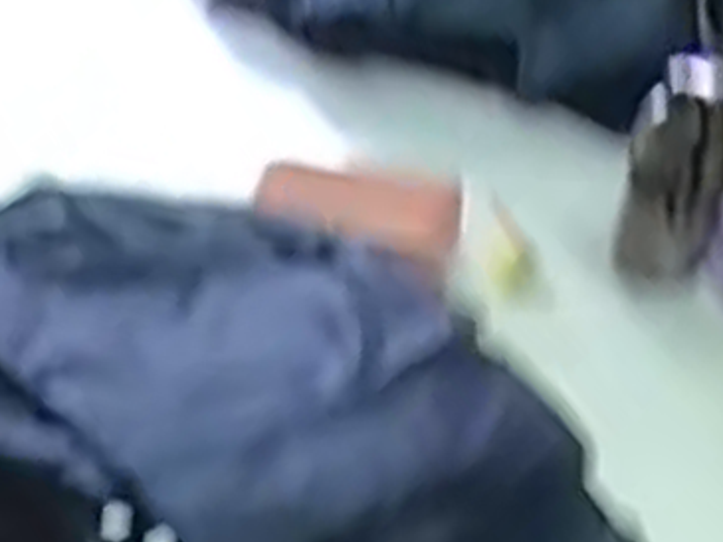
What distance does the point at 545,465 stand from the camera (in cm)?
82.4

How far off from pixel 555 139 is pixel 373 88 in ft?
0.657

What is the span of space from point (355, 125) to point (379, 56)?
76mm

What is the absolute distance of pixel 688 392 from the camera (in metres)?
1.102

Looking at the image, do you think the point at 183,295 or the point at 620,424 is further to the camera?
the point at 620,424

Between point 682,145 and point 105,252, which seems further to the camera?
point 682,145

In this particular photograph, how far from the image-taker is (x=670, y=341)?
1154mm

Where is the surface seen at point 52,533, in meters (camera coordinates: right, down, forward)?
(-0.149, 0.127, 0.722)

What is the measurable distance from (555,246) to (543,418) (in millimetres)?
409

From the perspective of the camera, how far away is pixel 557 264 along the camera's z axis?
1.220 meters

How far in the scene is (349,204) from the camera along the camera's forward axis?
111.6cm

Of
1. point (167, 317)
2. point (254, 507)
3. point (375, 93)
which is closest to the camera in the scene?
point (254, 507)

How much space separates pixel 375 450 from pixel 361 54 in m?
0.830

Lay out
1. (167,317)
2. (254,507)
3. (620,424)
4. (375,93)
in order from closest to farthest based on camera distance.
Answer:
(254,507)
(167,317)
(620,424)
(375,93)

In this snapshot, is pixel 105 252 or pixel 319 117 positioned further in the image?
pixel 319 117

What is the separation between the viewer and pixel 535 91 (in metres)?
1.504

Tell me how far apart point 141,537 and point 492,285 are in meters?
0.497

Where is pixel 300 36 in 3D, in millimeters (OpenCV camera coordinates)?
(-64, -246, 1569)

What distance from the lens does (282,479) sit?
738 millimetres

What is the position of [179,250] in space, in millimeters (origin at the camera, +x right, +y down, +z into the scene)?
(-118, -13, 968)

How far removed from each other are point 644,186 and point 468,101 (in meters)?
0.368

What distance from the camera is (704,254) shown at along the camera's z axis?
1.222 metres

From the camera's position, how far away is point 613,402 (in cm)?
109.0
